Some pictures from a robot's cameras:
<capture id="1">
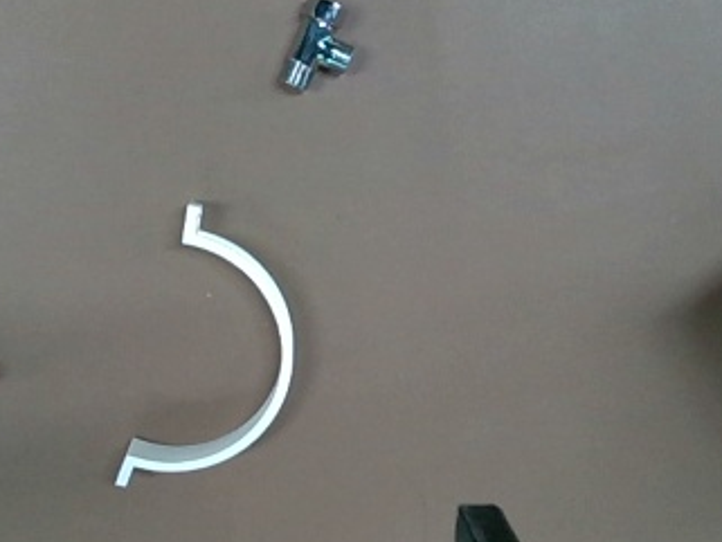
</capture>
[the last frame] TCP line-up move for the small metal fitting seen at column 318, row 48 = 4.6 cm right, 12.2 cm up
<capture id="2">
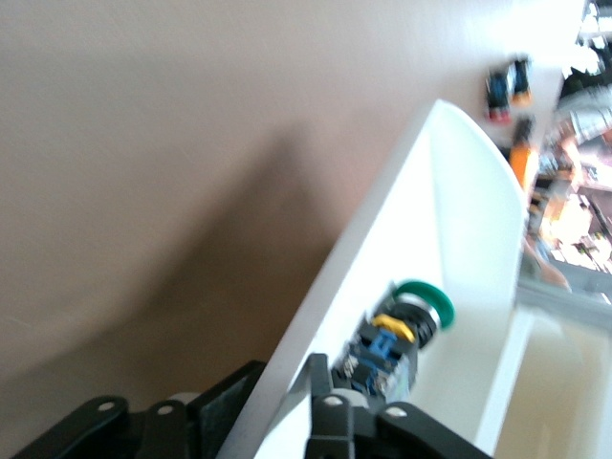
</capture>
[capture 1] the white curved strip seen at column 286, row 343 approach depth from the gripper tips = 39.2 cm
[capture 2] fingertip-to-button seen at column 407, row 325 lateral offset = 7.3 cm right
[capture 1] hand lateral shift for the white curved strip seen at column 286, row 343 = 2.7 cm right
